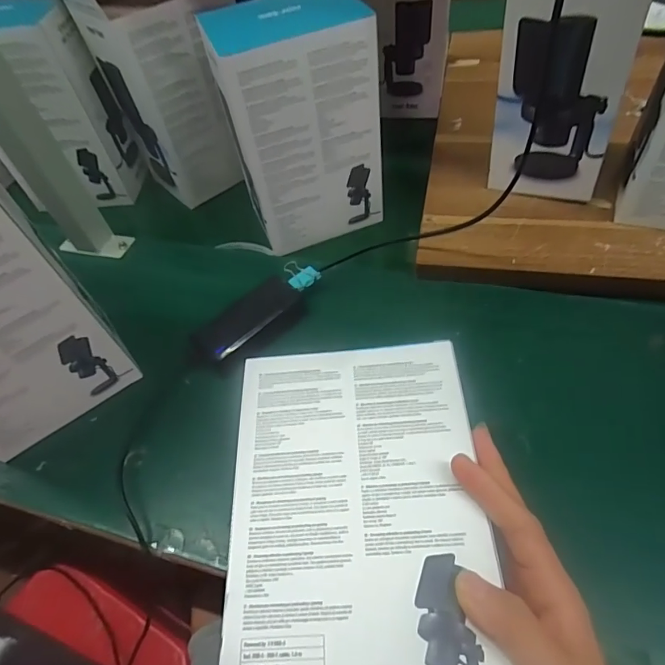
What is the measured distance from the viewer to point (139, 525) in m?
0.381

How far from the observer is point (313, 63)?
436mm

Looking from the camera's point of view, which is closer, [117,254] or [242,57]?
[242,57]

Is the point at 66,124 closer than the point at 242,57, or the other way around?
the point at 242,57

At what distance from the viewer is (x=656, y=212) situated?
0.472m

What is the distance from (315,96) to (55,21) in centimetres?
33.1

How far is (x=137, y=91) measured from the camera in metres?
0.557

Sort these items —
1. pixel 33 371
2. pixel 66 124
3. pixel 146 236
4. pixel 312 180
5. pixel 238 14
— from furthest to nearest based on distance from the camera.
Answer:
pixel 146 236 > pixel 66 124 > pixel 312 180 > pixel 238 14 > pixel 33 371

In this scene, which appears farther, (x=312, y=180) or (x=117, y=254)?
(x=117, y=254)

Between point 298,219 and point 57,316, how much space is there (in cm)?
28.4

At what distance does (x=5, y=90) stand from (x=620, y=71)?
1.906 ft

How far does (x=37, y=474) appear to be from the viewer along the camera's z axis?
43.0cm

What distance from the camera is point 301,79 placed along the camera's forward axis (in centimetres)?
44.3

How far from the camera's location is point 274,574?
0.245 metres

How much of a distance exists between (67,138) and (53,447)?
41.4cm

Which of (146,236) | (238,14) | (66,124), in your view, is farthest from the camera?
(146,236)

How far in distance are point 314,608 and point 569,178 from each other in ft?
1.637

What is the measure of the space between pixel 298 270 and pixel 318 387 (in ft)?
0.781

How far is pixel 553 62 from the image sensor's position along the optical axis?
1.430 feet

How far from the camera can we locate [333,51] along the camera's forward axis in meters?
0.436

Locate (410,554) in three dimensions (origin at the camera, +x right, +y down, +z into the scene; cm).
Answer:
(4.3, 12.1, 24.2)

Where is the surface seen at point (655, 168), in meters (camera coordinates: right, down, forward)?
(0.313, -0.158, 0.445)

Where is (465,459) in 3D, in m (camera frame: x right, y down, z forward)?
(0.076, 0.072, 0.254)
